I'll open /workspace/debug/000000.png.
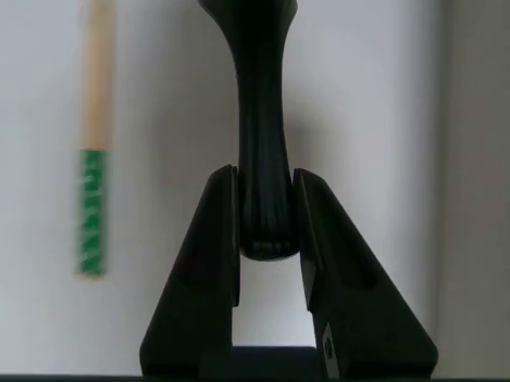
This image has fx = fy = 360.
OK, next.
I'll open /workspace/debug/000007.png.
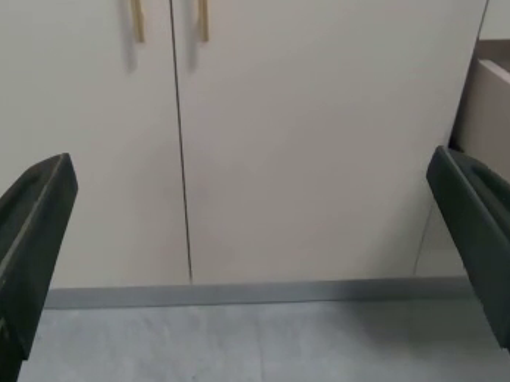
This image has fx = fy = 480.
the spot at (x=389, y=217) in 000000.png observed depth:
20.1 cm
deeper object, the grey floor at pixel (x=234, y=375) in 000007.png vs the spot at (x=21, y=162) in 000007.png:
The grey floor at pixel (x=234, y=375) in 000007.png
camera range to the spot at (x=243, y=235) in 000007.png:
79.1 cm
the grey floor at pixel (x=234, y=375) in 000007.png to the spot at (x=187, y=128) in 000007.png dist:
44.3 cm
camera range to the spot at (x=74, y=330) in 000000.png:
19.9 cm
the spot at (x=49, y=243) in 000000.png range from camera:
19.5 cm
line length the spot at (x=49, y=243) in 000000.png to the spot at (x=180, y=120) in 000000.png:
10.2 cm
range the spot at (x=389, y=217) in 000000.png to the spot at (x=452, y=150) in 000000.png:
4.8 cm
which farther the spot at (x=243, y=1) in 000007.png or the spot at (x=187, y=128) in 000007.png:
The spot at (x=187, y=128) in 000007.png
